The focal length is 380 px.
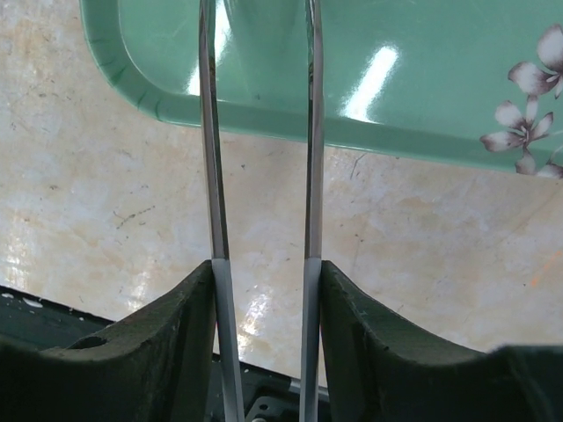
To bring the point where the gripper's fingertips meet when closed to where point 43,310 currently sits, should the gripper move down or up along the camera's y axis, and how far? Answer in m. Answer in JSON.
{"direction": "down", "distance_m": 0.053}

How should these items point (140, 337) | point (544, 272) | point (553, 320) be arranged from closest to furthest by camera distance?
point (140, 337) → point (544, 272) → point (553, 320)

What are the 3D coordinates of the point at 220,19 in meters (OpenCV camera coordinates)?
(-0.031, -0.095, 0.189)

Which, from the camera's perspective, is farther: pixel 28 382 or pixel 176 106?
pixel 176 106

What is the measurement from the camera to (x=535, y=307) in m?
0.276

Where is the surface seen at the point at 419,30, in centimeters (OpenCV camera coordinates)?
(6.9, -9.0, 18.9)

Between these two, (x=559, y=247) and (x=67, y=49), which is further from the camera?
(x=559, y=247)

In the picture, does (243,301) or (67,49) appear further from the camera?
(243,301)

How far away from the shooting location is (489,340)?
29.2 centimetres

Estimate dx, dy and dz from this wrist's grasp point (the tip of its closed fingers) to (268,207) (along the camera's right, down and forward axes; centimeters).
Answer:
(-0.3, -2.3, 9.2)

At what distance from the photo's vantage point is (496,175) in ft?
0.753

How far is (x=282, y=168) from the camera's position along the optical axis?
0.750 feet

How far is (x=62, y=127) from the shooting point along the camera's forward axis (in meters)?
0.218

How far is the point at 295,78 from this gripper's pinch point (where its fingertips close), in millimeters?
106

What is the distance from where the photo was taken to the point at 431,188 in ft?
0.767

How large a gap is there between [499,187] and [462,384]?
22.6 centimetres

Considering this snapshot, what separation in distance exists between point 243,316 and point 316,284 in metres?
0.167

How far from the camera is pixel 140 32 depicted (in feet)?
0.627

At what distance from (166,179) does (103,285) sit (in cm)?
10.0

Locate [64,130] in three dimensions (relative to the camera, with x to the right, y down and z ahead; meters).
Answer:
(-0.126, -0.047, 0.219)

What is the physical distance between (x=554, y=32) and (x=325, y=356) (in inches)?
7.67

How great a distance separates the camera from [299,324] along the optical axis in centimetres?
28.6

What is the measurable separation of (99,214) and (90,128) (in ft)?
0.185

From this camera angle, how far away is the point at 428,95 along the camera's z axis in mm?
204

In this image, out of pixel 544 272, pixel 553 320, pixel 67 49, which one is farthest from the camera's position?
pixel 553 320

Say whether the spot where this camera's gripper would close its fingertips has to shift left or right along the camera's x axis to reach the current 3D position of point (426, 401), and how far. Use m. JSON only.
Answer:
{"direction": "right", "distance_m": 0.024}

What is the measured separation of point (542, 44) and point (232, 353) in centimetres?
20.9
